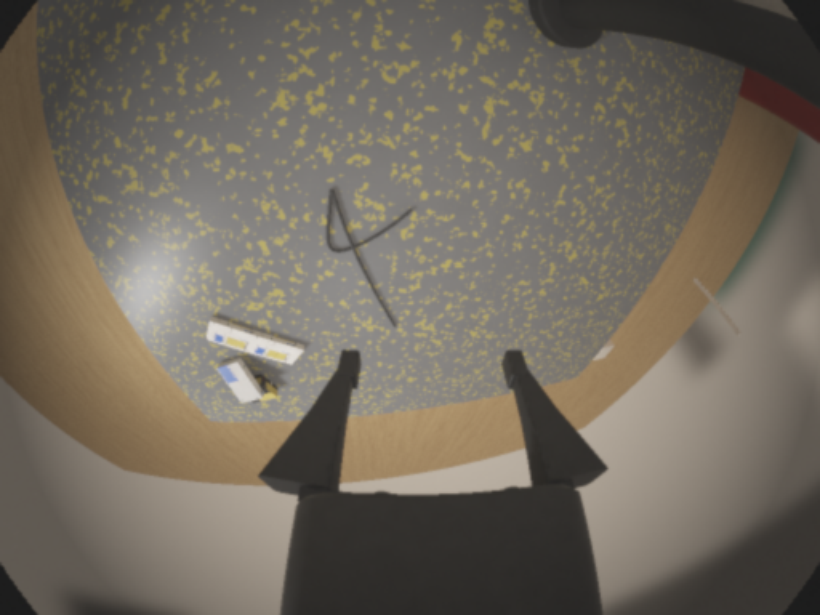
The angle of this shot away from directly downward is 47 degrees.
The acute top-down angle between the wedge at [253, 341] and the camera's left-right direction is 37 degrees.
